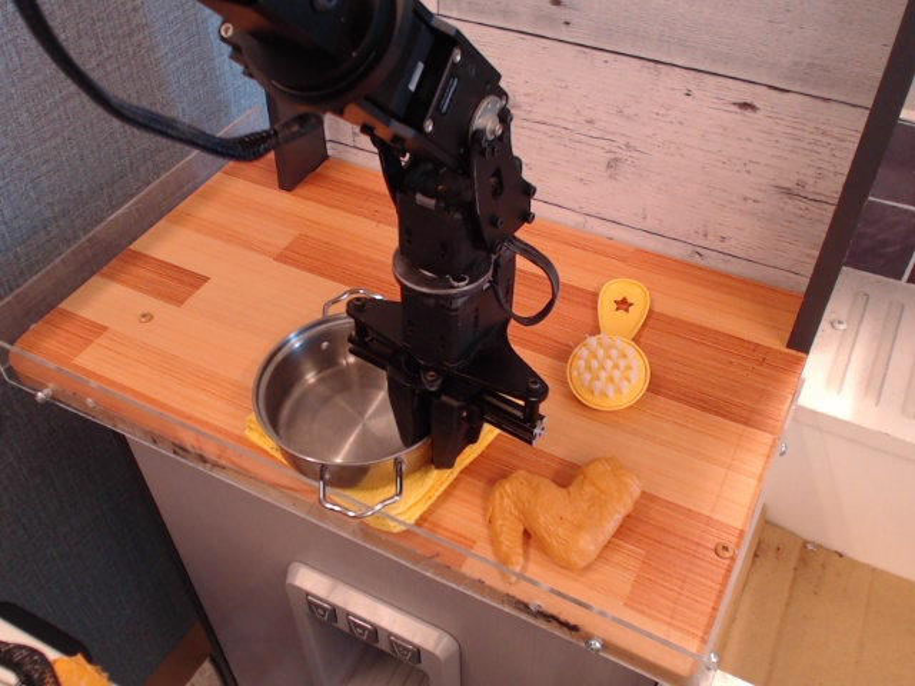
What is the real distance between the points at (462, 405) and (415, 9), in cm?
18.5
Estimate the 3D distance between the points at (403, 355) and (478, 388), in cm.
3.9
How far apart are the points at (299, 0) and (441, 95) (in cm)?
7.2
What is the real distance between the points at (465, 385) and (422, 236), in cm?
7.5
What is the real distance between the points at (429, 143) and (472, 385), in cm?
13.1
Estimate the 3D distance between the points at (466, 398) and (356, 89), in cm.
17.5
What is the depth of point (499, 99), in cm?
29.2
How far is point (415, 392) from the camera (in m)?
0.39
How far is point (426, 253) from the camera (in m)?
0.33
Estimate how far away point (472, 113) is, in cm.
27.9
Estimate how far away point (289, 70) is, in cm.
21.9
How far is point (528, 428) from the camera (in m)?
0.36
